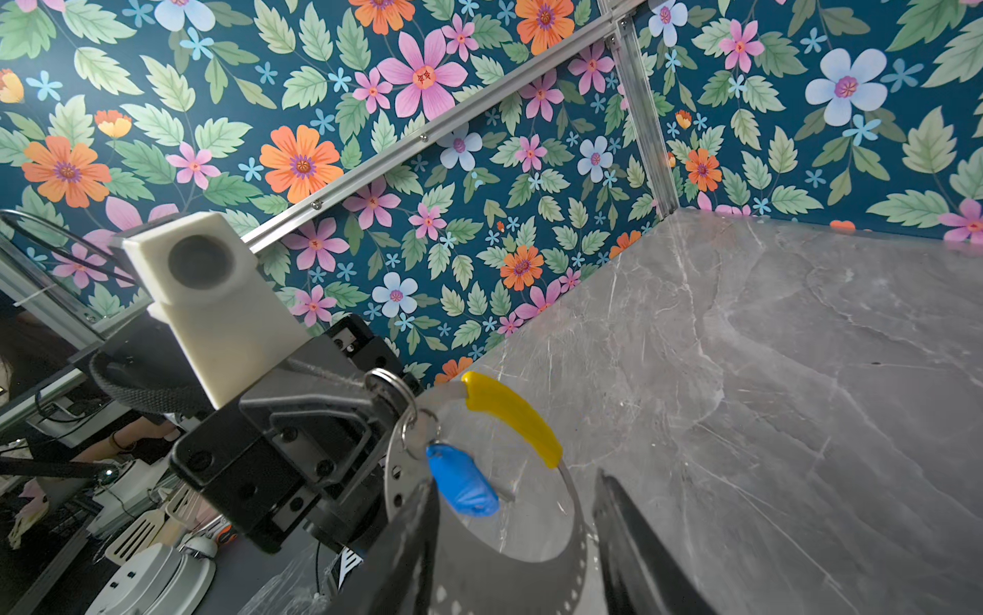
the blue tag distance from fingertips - 5.6 cm
